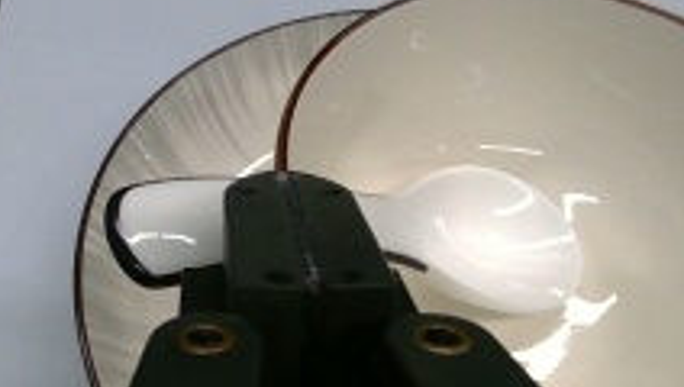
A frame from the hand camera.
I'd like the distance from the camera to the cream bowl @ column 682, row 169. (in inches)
6.9
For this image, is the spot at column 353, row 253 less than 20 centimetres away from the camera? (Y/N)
Y
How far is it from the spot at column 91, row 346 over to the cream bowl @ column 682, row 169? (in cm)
14.1
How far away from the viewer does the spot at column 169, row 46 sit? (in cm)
25.5
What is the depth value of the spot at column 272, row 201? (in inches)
4.3
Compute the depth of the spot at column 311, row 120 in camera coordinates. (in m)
0.147
